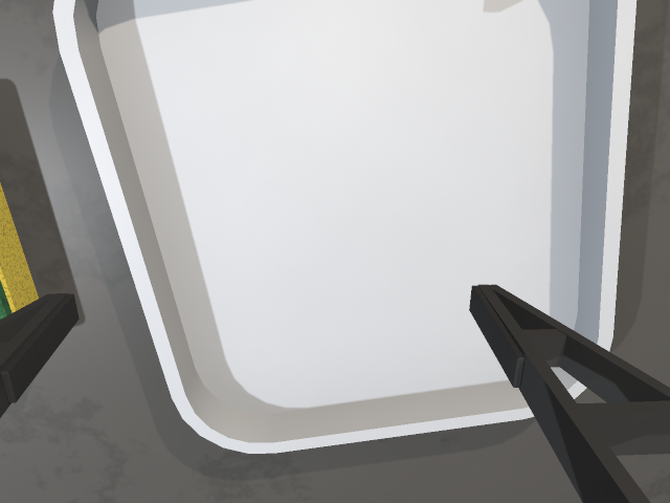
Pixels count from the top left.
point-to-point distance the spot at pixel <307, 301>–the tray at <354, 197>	5.8 cm.
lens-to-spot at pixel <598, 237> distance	24.4 cm.
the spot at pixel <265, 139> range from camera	23.9 cm.
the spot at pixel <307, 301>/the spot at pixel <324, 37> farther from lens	The spot at pixel <307, 301>.
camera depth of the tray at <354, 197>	25.0 cm.
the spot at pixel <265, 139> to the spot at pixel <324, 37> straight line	4.9 cm.
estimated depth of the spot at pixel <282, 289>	26.8 cm.
